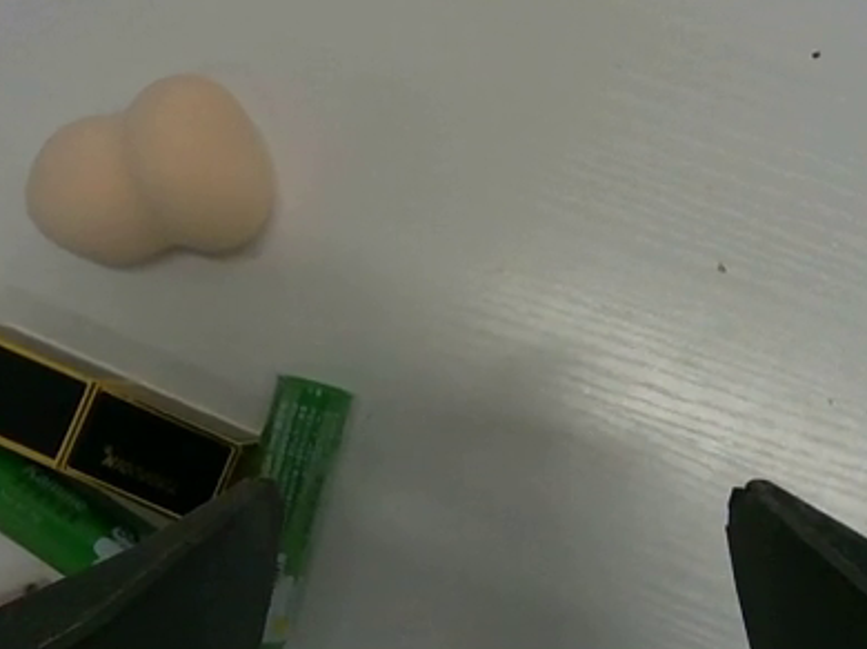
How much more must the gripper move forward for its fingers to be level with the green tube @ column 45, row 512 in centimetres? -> 2.7
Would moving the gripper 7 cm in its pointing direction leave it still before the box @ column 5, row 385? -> No
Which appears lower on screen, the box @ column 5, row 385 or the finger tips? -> The finger tips
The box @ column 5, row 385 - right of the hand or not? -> No
